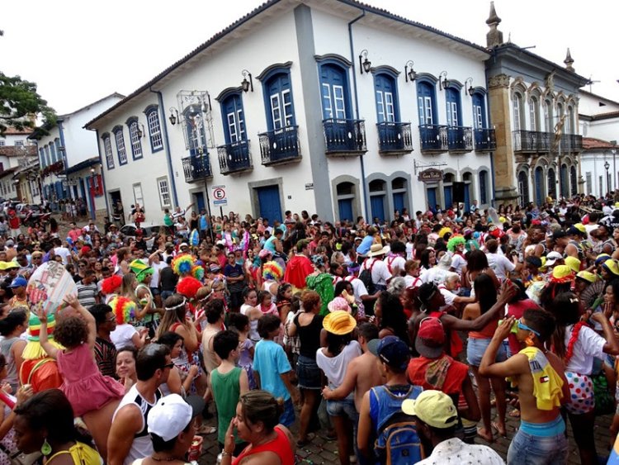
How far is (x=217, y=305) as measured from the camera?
430cm

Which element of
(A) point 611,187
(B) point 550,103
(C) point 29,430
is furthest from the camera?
(A) point 611,187

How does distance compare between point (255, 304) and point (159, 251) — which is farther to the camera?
point (159, 251)

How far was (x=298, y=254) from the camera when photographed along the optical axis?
6.83m

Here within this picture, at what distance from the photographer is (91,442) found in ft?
8.70

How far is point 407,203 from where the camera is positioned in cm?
1725

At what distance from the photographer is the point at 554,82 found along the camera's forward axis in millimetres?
26734

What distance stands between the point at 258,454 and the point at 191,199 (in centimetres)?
1844

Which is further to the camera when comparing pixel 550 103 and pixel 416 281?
pixel 550 103

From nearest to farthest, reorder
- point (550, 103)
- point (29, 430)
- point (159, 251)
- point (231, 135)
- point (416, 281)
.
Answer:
point (29, 430), point (416, 281), point (159, 251), point (231, 135), point (550, 103)

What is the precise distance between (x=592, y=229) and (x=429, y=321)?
6.69 m

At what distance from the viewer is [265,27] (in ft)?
47.3

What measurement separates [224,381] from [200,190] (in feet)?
54.9

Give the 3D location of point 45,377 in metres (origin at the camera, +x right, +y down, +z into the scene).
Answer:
(-2.15, 1.18, 3.41)

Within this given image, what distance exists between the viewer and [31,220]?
2484 centimetres

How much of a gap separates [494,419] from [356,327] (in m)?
2.00

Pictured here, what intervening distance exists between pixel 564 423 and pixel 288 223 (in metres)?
10.6

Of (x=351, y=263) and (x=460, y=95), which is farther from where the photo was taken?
(x=460, y=95)

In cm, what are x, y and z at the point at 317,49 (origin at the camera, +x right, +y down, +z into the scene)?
(25, -592, 1357)

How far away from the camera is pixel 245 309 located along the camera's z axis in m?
5.27

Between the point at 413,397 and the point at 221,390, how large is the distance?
158 centimetres

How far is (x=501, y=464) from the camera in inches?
76.8

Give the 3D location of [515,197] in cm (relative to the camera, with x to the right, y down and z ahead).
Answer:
(1082, -182, 2197)
